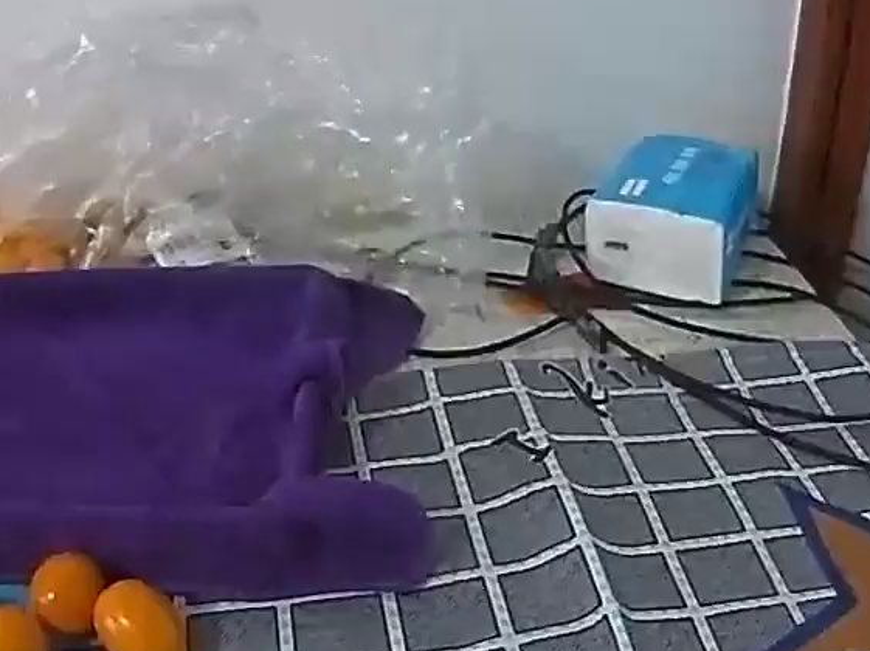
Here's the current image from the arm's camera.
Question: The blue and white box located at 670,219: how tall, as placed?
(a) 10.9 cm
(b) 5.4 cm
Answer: (b)

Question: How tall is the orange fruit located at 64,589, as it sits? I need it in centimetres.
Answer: 2.1 cm

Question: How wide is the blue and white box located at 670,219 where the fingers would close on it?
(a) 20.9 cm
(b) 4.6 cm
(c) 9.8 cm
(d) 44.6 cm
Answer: (c)

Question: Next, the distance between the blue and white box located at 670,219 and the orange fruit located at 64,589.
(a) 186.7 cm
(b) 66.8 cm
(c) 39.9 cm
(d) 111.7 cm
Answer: (c)

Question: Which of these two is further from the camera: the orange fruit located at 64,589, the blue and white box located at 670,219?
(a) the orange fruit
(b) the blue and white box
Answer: (b)

